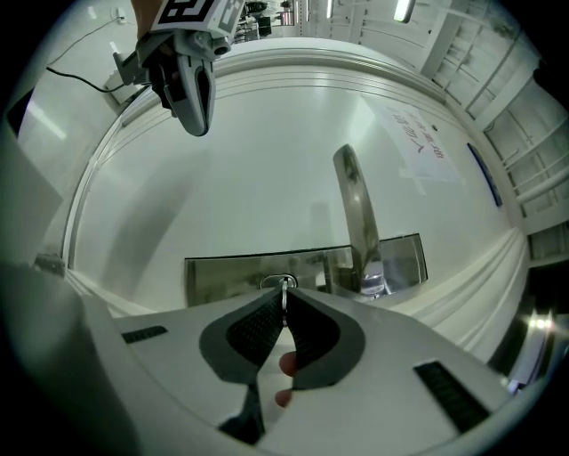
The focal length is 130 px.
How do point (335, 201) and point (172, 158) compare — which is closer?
point (335, 201)

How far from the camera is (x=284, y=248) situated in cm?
16.4

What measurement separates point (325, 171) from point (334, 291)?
0.165 m

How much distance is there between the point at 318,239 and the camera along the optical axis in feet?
0.542

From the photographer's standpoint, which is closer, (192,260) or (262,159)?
(192,260)

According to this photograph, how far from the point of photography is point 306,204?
0.178 m

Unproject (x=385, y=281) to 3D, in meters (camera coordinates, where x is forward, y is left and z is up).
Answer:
(0.139, -0.124, -0.072)

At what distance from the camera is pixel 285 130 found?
220mm

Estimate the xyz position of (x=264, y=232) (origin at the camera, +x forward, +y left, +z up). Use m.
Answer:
(0.170, 0.028, -0.011)

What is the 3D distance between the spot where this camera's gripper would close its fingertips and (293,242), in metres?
0.068

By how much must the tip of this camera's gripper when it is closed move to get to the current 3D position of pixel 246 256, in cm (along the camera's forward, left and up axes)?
(5.0, 4.1, 1.4)

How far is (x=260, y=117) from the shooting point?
23.6 centimetres

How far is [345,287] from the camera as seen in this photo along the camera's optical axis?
13.6cm

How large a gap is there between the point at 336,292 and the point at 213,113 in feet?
1.457

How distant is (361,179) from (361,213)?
3.1 centimetres

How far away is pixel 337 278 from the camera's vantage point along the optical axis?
5.59 inches

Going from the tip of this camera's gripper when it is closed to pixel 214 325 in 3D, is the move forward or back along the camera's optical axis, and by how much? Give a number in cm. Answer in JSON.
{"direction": "back", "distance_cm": 5.8}

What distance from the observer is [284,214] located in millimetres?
176

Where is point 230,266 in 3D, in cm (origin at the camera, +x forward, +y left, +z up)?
(15.2, 6.7, -5.1)

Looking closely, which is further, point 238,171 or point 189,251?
point 238,171

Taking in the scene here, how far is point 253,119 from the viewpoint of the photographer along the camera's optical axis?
235 millimetres

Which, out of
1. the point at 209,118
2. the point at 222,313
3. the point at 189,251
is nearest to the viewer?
the point at 222,313

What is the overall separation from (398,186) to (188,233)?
0.342 metres

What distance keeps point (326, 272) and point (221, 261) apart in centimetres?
12.7

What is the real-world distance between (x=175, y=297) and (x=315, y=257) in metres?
0.205

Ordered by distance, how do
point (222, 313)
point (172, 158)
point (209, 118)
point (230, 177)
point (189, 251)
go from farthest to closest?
point (172, 158) > point (230, 177) > point (189, 251) > point (209, 118) > point (222, 313)

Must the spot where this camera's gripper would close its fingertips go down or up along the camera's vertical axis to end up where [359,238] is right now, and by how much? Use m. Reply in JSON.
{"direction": "up", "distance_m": 0.042}
